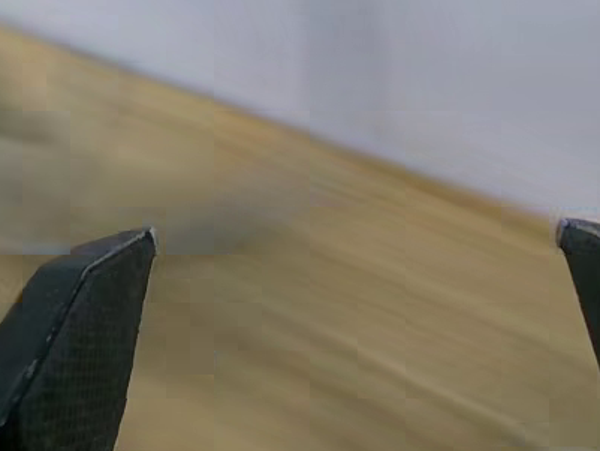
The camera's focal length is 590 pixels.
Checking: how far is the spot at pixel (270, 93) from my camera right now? 32.5 centimetres
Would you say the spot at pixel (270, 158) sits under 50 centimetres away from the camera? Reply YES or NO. YES
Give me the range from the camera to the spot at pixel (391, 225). 25.0 centimetres
